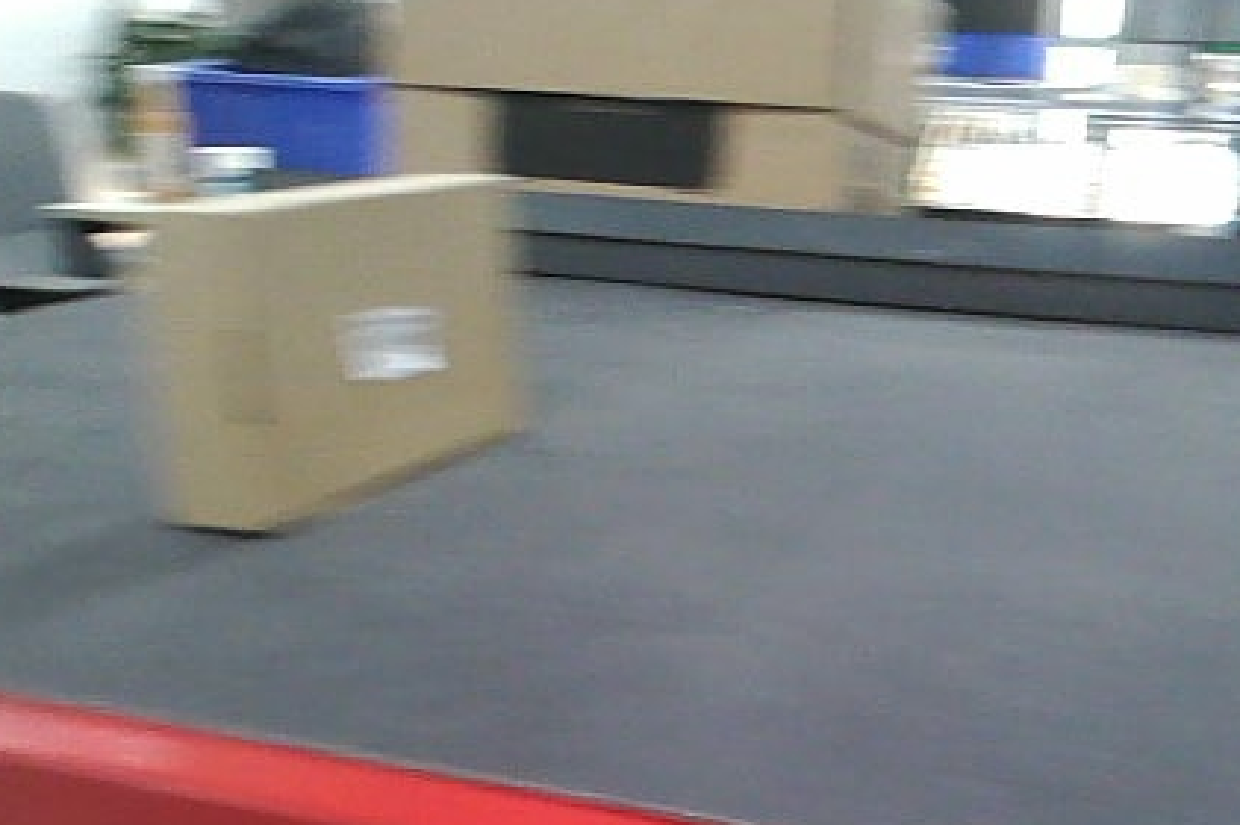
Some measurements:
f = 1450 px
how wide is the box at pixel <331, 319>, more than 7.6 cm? Yes
